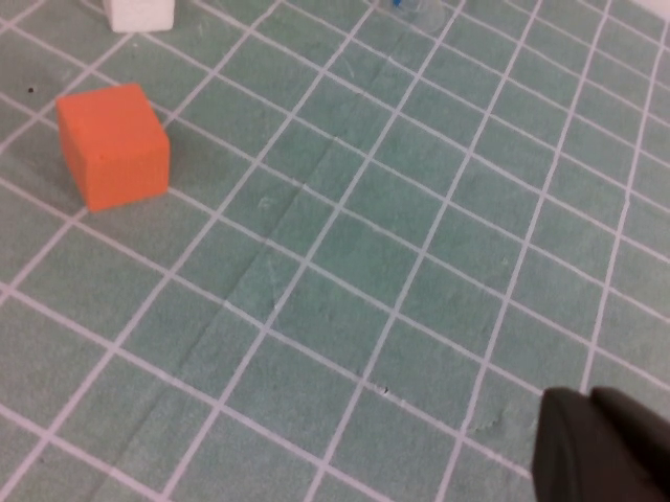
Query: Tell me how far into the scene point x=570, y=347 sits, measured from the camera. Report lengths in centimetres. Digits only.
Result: 31.9
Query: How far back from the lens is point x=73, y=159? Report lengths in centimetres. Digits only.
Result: 27.6
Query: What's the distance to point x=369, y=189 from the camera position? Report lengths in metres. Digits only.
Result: 0.337
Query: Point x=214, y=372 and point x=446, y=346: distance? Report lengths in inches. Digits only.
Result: 4.3
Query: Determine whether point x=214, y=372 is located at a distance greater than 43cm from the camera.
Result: nope
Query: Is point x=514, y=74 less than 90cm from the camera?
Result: yep
